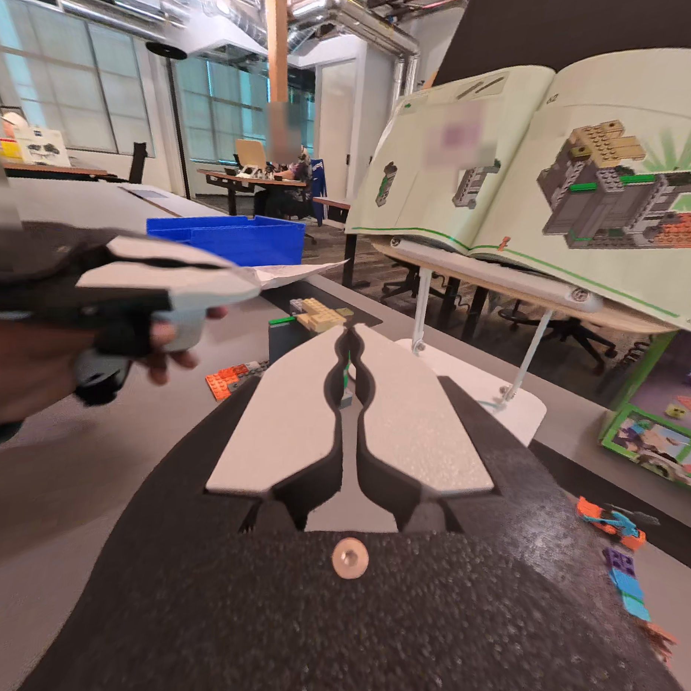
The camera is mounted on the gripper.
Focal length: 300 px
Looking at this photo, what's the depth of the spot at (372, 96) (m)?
Close to 4.484 m.
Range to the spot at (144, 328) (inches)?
It's 6.8 in away.
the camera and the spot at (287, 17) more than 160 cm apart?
yes
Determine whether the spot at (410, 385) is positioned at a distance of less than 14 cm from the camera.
yes
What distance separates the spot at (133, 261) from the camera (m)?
0.185 m, roughly.
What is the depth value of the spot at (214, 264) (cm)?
It's 19.7 cm away.
